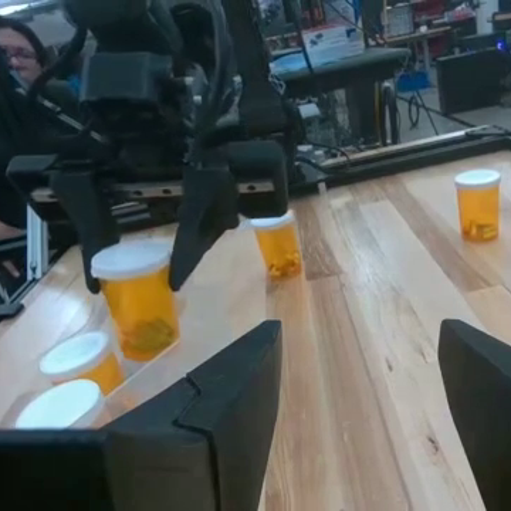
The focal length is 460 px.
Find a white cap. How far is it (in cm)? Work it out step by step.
Position in the image: (132, 260)
Endpoints: (92, 265), (169, 254)
Size in the image = √((169 − 92)² + (265 − 254)²) = 78 px
Physical size ≈ 4.6 cm
Distance from the camera = focal length × physical size / size in the image = 460 × 4.6 / 78 = 27.1 cm
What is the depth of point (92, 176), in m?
0.299
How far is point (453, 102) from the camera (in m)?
4.008
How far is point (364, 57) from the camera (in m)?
1.194
